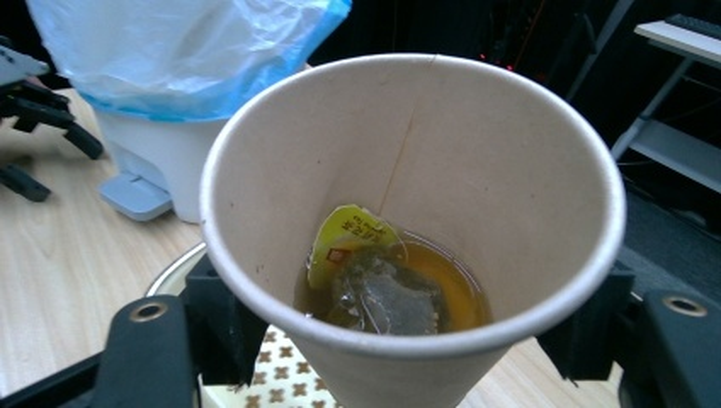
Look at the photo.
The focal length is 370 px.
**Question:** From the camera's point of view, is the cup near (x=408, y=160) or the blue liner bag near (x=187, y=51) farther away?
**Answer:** The blue liner bag

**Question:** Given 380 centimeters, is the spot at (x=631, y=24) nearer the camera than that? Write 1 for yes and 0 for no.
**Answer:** 1

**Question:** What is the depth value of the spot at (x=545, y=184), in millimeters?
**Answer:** Roughly 79 millimeters

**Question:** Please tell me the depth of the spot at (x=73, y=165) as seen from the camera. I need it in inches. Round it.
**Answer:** Roughly 17 inches

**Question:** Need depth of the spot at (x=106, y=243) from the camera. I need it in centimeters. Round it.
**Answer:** Roughly 35 centimeters

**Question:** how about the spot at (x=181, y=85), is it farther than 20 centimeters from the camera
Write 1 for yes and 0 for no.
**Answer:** 1

